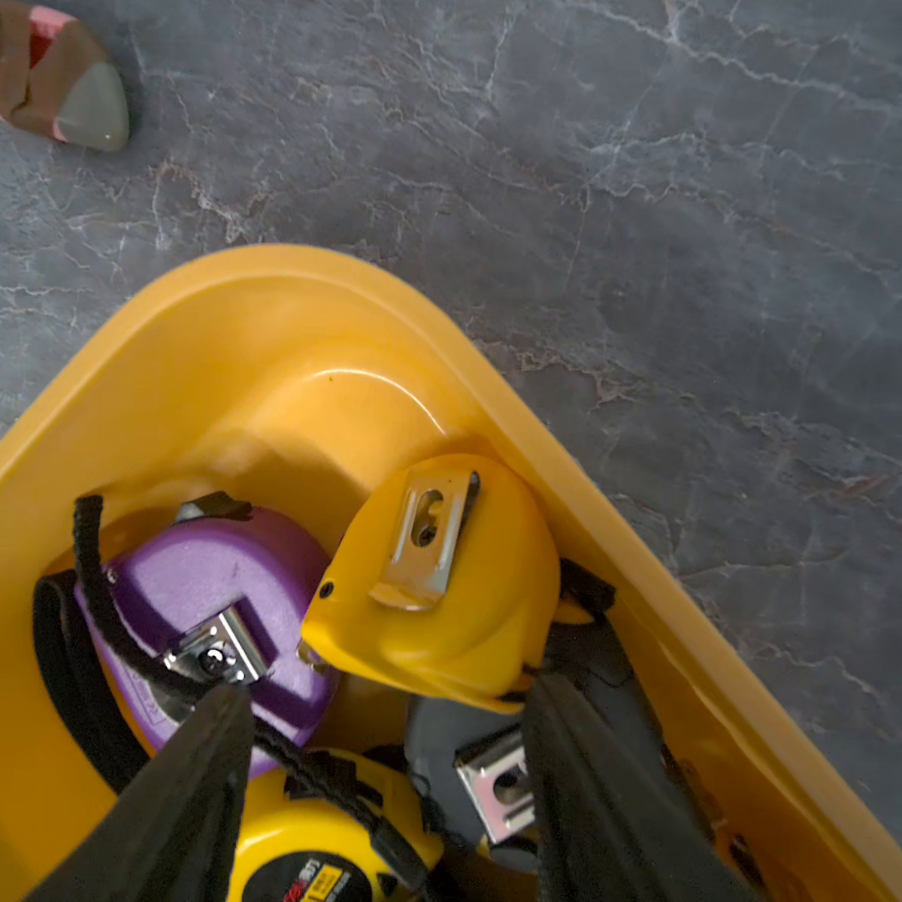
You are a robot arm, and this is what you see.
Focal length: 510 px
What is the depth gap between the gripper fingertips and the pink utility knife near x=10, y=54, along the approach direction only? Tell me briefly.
Roughly 127 millimeters ahead of the tips.
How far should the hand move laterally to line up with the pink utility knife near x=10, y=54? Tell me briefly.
Looks like 120 millimeters left.
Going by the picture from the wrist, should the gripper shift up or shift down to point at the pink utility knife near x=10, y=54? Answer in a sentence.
Shift up, then it points at the pink utility knife near x=10, y=54.
